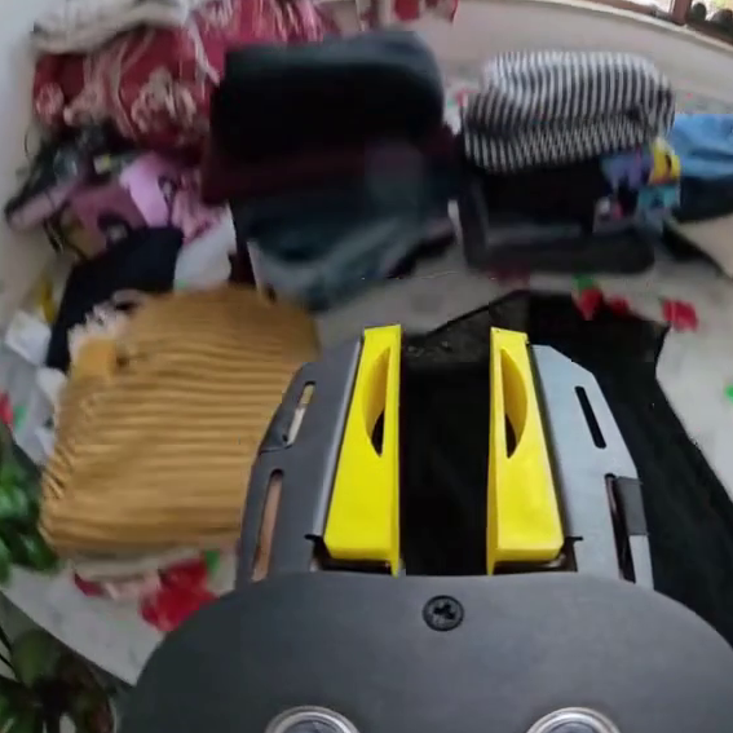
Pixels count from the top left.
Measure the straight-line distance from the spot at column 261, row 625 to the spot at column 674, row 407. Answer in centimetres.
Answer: 57.6 centimetres
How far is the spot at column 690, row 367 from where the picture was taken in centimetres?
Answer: 42.7 centimetres
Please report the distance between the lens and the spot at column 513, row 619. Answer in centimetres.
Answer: 4.6 centimetres
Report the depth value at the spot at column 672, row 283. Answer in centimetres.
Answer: 52.2 centimetres
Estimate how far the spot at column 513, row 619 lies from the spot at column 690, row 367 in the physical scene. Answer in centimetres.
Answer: 62.1 centimetres
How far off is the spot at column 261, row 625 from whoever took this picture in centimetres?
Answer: 5.1 centimetres
